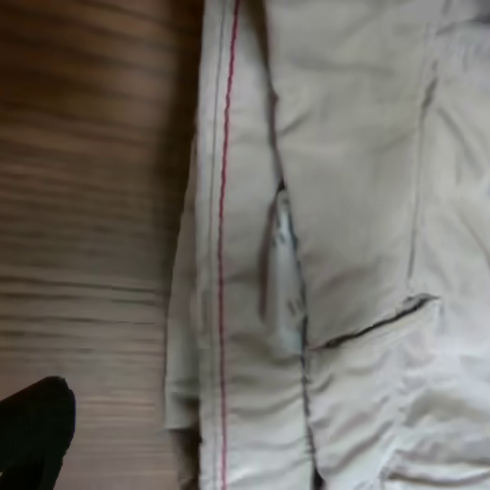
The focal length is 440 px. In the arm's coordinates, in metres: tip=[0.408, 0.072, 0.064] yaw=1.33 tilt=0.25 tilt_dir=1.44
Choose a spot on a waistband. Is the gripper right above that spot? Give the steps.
Waistband: pixel (191, 272)
Spot straight below the gripper: (236, 257)
Gap right in the image ≈ -0.016 m
Gap up in the image ≈ -0.007 m
Image right, in the arm's axes = (cos(yaw), sin(yaw)) = (cos(1.33), sin(1.33)) = (0.238, 0.971)
Image up, in the arm's axes = (-sin(yaw), cos(yaw)) = (-0.971, 0.238)
Move = gap right · image right + gap up · image up = -0.016 · (0.238, 0.971) + (-0.007) · (-0.971, 0.238) = (0.003, -0.017) m
New position = tip + move = (0.408, 0.072) + (0.003, -0.017) = (0.411, 0.055) m
Length of the move = √(0.003² + (-0.017)²) = 0.017 m
Lined up (within 0.02 m)? 0.017 < 0.02, so yes
